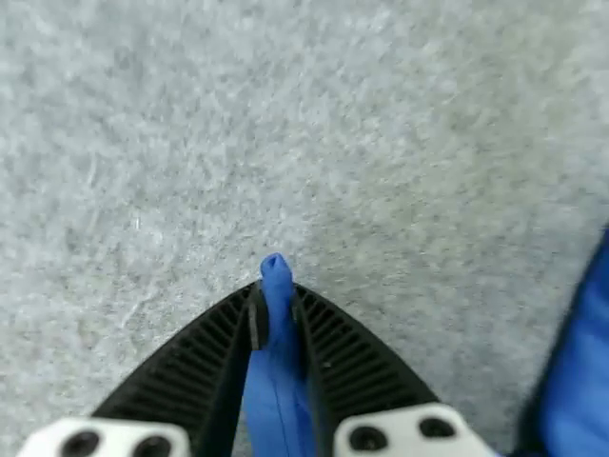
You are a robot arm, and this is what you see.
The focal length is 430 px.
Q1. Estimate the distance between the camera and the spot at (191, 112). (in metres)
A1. 0.141 m

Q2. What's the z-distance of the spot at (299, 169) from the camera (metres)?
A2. 0.151 m

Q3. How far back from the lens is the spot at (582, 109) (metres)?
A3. 0.164 m

